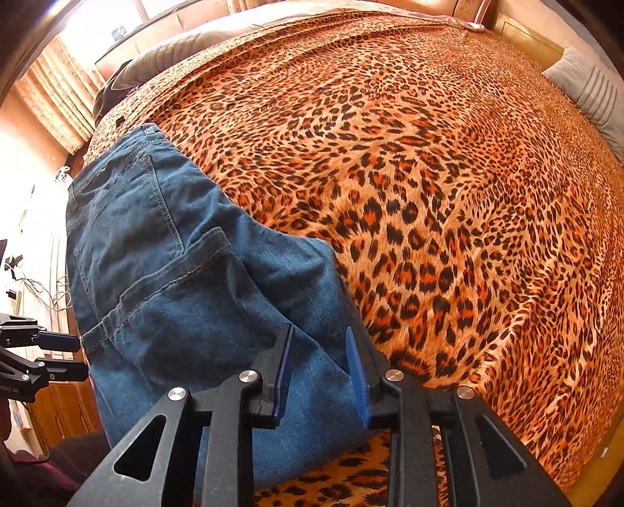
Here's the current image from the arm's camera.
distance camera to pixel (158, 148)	196 millimeters
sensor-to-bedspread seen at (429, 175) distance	196 millimeters
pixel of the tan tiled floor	not in the image
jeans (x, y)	(175, 273)
